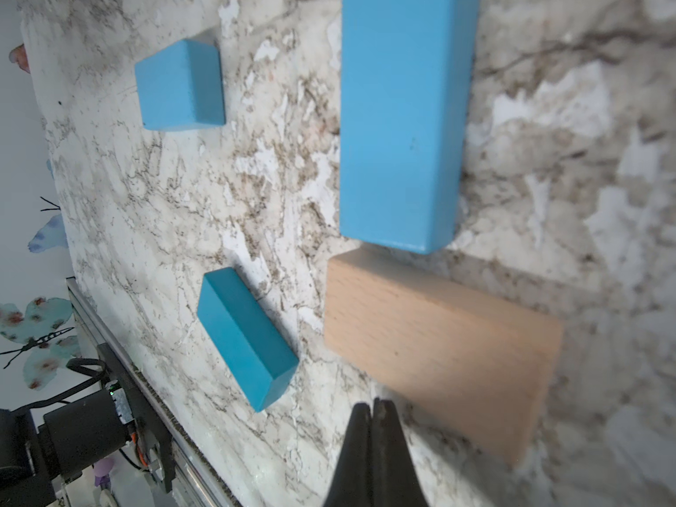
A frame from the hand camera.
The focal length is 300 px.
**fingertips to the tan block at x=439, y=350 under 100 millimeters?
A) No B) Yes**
B

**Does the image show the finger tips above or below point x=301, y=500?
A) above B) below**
A

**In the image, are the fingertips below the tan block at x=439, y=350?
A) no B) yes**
B

